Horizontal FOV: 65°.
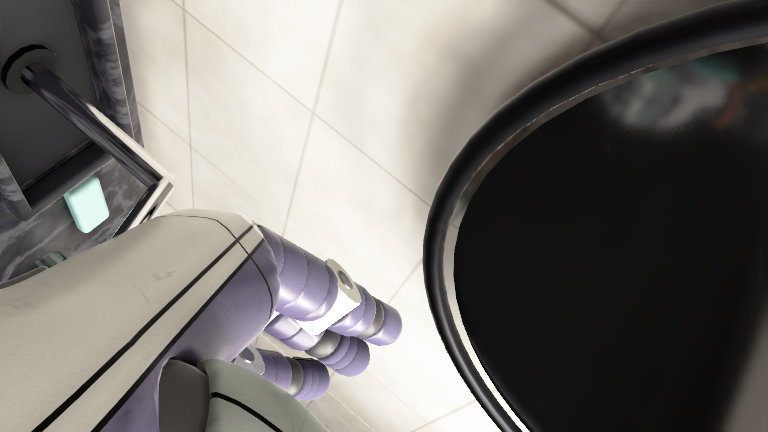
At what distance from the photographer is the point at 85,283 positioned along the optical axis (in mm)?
81

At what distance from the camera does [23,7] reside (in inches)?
22.90

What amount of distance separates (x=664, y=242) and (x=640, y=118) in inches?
4.42

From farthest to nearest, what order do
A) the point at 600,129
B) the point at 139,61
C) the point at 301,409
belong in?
the point at 139,61
the point at 600,129
the point at 301,409

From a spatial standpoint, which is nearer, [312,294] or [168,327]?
[168,327]

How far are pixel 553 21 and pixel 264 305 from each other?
1.391 ft

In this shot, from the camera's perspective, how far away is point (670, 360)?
0.549 m

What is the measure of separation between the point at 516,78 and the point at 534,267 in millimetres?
181

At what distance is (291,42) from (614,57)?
418 millimetres

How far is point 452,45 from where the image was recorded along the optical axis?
547 millimetres

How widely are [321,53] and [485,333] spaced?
0.378 meters

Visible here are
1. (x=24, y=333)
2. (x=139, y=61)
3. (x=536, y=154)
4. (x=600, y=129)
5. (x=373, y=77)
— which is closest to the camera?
(x=24, y=333)

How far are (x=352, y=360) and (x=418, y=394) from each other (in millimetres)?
1023

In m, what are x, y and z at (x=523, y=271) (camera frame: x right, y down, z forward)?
(0.138, 0.055, 0.595)

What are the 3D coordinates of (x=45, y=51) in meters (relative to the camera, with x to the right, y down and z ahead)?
(-0.355, -0.173, 0.631)

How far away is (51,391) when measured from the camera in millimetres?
62

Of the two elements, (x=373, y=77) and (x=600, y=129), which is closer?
(x=600, y=129)

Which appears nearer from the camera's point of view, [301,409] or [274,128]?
[301,409]

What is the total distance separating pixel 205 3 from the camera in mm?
738

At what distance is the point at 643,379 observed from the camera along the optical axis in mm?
593

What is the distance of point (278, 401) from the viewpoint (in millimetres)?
85

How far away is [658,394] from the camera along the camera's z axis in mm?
594

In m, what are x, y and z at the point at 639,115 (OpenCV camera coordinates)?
(0.171, -0.067, 0.403)
